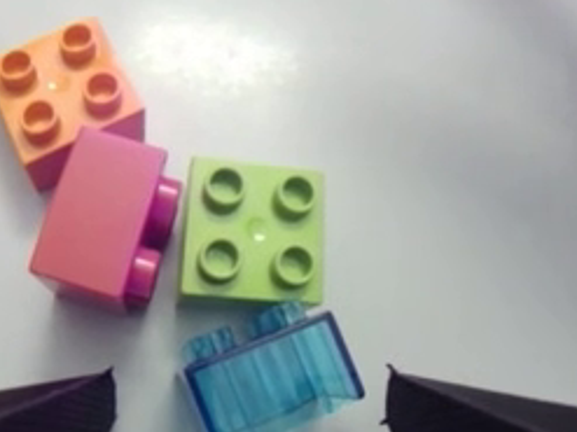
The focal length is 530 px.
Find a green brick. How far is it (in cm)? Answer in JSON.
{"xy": [253, 232], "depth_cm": 12.2}
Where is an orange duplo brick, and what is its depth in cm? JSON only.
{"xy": [61, 87], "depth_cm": 11.6}
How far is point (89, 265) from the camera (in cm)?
10.0
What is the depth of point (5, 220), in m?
0.125
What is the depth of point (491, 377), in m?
0.141
